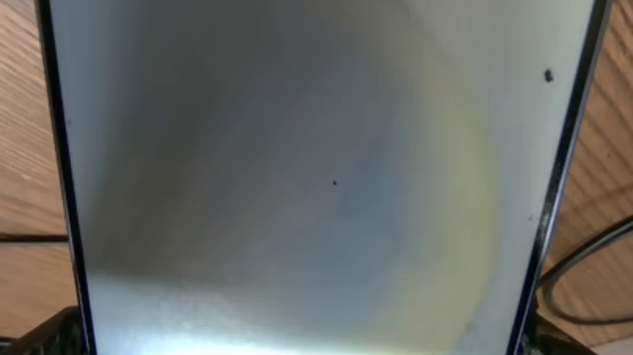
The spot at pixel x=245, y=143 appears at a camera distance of 7.5 cm.
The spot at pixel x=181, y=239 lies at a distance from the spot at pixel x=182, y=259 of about 0.4 cm.
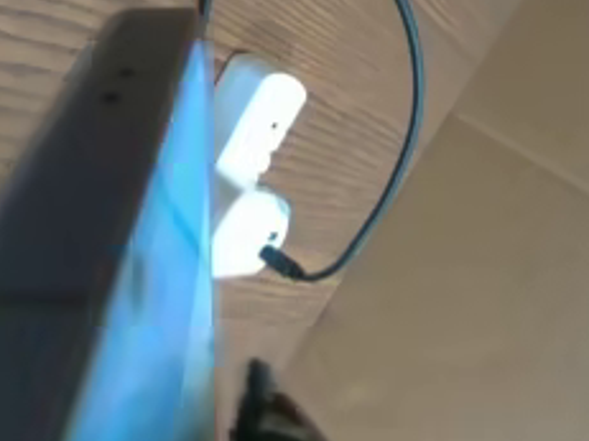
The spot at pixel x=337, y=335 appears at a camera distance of 81.2 cm.
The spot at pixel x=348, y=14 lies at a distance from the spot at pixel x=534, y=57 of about 30.9 cm.
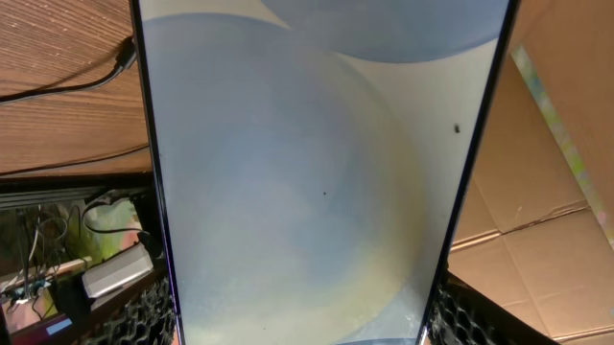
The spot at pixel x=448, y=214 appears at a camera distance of 8.1 cm.
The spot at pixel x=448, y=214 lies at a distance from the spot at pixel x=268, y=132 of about 5.1 cm.
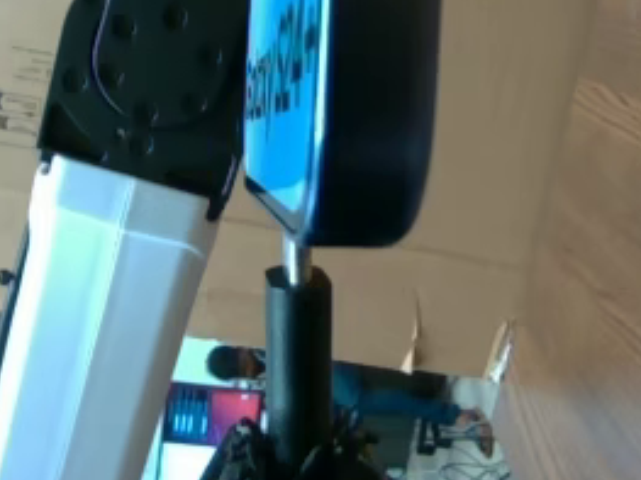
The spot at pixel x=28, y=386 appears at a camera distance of 26.0 cm.
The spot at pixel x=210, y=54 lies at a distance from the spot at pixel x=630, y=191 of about 54.9 cm.
